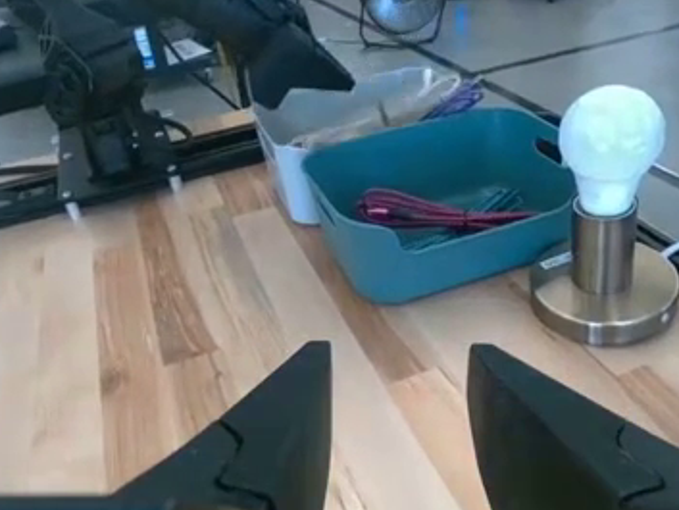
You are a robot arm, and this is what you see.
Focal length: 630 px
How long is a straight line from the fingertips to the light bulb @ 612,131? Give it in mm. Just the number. 295
